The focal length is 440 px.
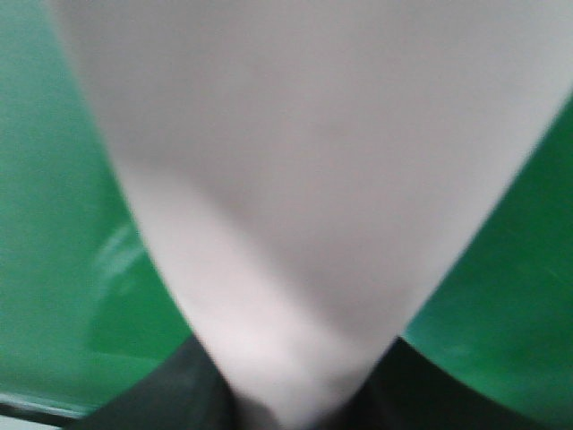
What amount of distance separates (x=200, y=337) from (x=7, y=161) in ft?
0.491

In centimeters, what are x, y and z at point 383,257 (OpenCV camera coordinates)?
(1.5, 0.9, 7.0)

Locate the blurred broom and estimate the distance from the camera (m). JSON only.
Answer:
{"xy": [313, 179], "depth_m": 0.062}

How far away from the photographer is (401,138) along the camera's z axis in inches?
2.57

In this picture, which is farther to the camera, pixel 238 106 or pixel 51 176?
pixel 51 176

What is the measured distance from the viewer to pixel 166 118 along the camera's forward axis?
0.073 meters

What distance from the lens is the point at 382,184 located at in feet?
0.213

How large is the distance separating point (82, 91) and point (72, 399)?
18.5 cm

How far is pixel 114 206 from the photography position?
0.192 metres

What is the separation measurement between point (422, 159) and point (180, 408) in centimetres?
5.1

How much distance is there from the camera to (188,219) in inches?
2.90

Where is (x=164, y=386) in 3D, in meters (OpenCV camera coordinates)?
(-0.019, 0.029, 0.069)

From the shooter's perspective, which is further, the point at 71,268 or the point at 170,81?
the point at 71,268

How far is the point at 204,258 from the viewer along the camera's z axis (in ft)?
0.254

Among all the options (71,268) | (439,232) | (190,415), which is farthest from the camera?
(71,268)

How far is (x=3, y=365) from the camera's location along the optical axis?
0.780 ft

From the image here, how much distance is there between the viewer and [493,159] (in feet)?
0.336
